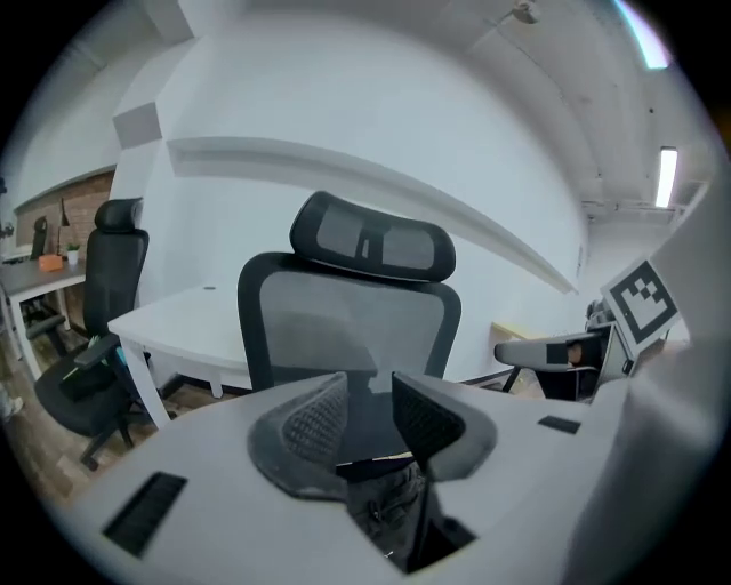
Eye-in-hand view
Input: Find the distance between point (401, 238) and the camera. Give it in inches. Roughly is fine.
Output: ~15 inches
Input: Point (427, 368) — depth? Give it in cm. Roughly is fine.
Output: ~43 centimeters
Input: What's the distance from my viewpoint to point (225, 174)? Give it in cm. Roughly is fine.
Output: ~61 centimeters
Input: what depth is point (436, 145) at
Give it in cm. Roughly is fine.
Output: ~72 centimeters
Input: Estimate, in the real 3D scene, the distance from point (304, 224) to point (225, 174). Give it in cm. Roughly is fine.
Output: ~82 centimeters
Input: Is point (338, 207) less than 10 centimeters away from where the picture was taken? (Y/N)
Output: N
